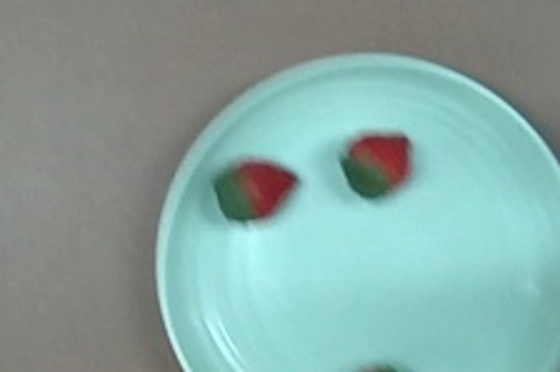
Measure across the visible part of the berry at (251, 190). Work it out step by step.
Physical span ≈ 3.6 cm
Opposite edges: (216, 190), (291, 190)
Span in the image = 291 − 216 = 75 px
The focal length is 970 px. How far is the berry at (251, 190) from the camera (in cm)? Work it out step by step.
Depth = focal length × physical span / span in the image = 970 × 3.6 / 75 = 46.6 cm
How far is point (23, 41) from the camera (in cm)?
47.6
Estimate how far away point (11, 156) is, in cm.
47.8
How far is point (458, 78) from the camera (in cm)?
44.5
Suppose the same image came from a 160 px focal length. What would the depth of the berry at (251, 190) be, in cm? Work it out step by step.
Depth = focal length × physical span / span in the image = 160 × 3.6 / 75 = 7.7 cm
